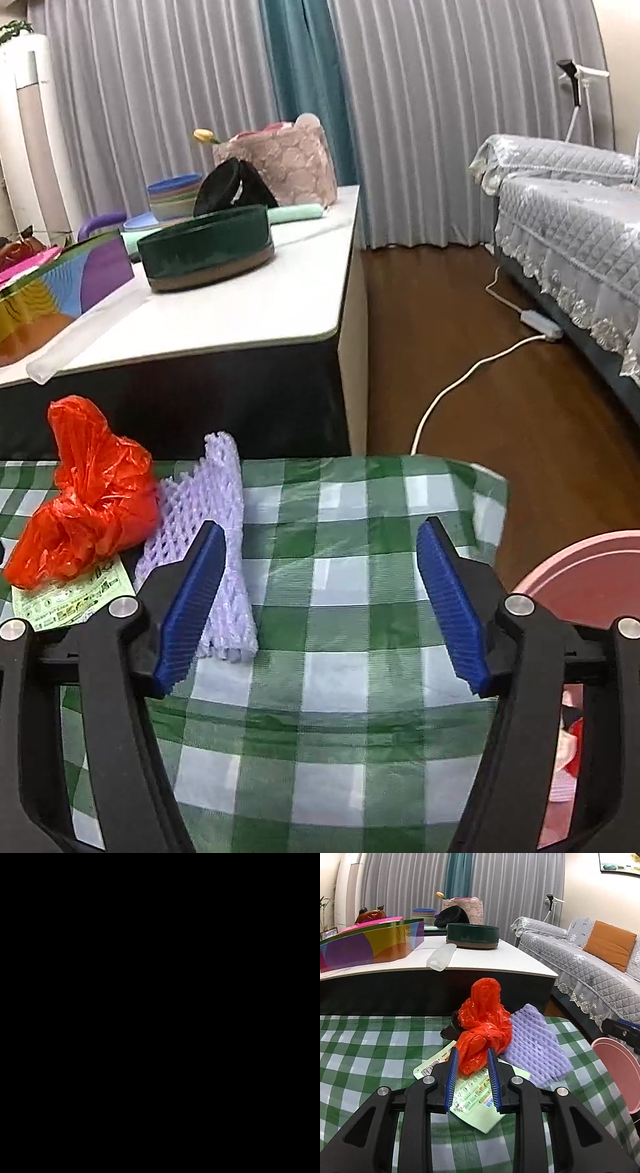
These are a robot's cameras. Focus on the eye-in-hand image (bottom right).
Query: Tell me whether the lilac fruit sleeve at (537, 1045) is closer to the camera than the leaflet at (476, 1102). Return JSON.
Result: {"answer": false}
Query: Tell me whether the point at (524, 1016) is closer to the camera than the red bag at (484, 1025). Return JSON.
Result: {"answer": false}
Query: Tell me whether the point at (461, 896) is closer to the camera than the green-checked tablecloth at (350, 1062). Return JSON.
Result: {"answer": false}
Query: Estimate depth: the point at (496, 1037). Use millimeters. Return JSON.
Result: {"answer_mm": 176}
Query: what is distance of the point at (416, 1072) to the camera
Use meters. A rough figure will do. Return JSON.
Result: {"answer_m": 0.18}
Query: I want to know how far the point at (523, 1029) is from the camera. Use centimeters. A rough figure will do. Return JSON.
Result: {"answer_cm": 24}
